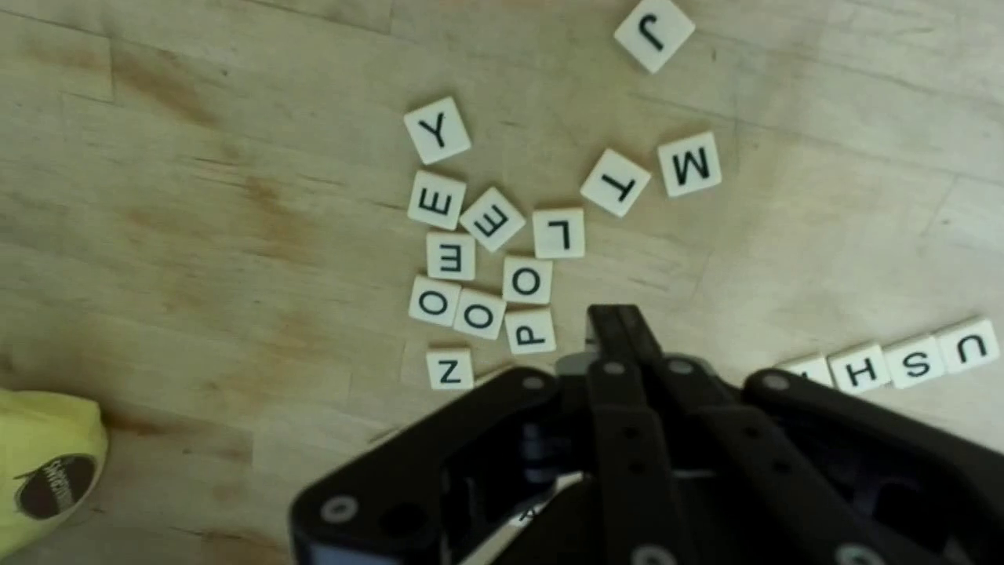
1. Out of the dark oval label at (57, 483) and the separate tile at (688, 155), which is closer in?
separate tile
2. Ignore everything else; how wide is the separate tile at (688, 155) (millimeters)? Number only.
19
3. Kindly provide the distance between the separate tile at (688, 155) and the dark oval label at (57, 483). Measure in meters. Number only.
0.295
